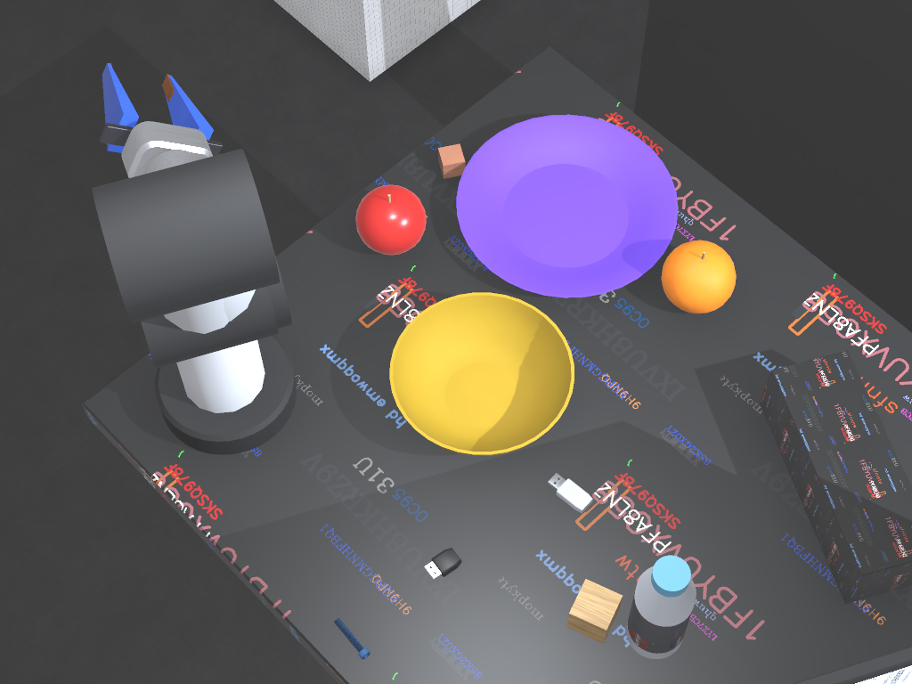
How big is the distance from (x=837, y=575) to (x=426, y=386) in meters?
0.402

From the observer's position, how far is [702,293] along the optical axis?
1.496m

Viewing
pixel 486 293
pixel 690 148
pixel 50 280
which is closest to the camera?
pixel 486 293

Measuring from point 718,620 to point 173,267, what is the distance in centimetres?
59.6

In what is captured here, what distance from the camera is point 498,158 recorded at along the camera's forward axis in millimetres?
1615

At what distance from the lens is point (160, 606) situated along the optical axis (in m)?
2.114

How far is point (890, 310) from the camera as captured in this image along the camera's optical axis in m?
1.861

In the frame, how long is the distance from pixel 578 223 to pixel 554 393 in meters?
0.202

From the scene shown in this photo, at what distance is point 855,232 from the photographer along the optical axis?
1.817m

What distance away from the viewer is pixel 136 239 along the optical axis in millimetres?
1063

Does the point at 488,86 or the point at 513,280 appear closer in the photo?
the point at 513,280

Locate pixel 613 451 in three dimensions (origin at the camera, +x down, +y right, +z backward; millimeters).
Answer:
(100, 142, -1472)

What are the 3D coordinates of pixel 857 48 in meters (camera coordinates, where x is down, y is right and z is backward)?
(-0.292, 0.399, -1.616)

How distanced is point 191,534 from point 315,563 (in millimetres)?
780

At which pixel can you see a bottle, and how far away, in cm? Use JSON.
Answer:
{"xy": [661, 608], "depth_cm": 128.7}

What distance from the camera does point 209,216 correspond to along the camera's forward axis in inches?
42.12

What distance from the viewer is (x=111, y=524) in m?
2.172

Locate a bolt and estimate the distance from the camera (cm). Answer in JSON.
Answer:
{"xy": [352, 639], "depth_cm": 137.9}

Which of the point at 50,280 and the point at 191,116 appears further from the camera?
the point at 50,280
